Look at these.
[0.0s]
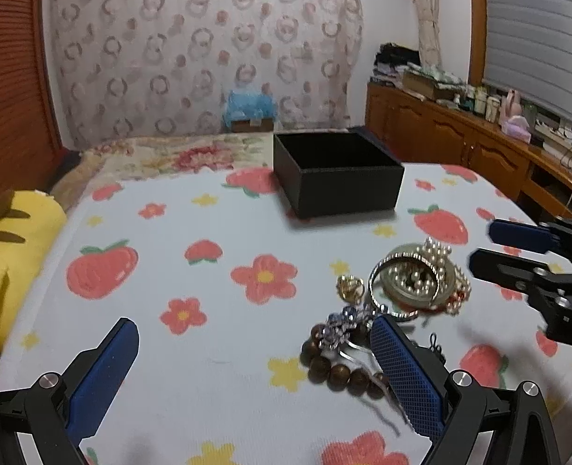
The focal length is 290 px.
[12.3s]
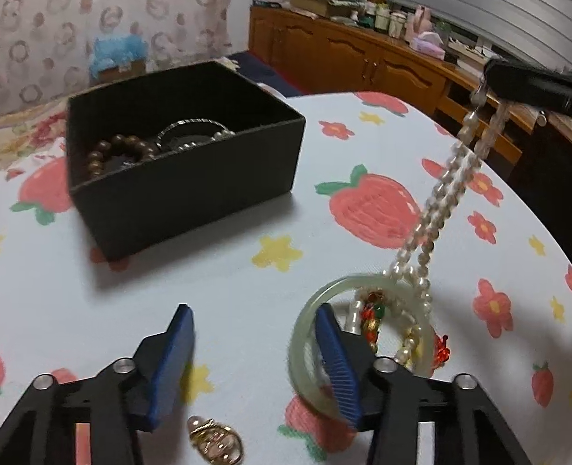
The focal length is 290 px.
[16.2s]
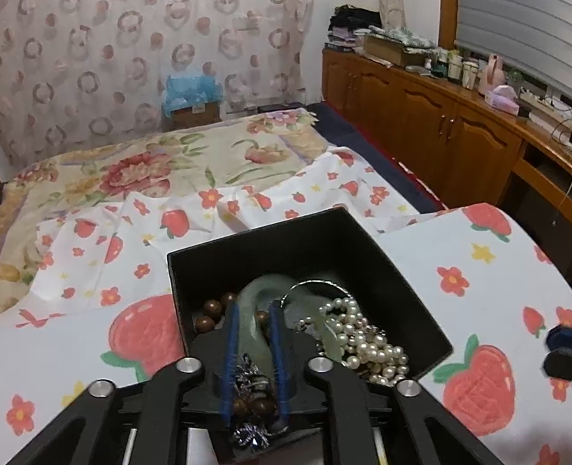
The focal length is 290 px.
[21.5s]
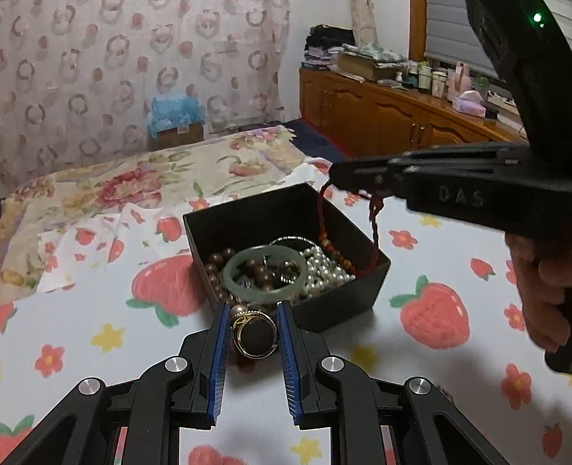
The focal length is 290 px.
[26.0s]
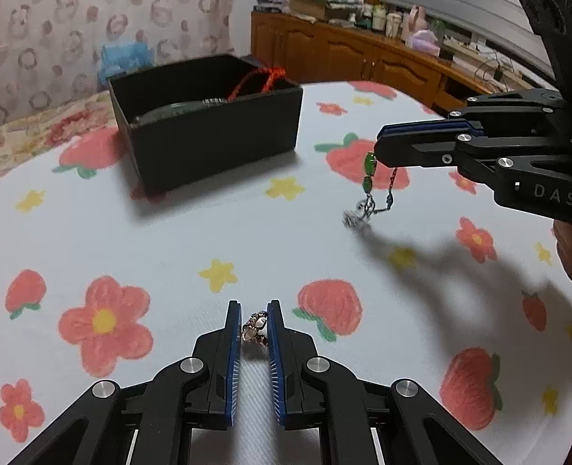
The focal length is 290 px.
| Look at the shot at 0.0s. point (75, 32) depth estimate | 124.3 centimeters |
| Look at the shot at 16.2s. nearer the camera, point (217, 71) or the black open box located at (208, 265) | The black open box located at (208, 265) |
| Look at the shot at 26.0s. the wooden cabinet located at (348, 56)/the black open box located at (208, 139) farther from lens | The wooden cabinet |
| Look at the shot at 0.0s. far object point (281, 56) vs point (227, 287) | Point (281, 56) |
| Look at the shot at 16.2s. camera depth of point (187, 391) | 6.9 centimeters |
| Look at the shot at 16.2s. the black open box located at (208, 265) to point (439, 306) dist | 18.8 centimeters |
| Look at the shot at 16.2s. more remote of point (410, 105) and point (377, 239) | Point (410, 105) |
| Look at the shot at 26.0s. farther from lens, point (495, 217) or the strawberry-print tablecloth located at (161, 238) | Point (495, 217) |
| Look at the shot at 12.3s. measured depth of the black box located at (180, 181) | 13.2 centimeters |
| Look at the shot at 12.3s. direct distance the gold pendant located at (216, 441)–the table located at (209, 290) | 7.5 centimeters |
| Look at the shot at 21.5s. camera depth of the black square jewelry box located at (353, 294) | 20.5 centimeters |
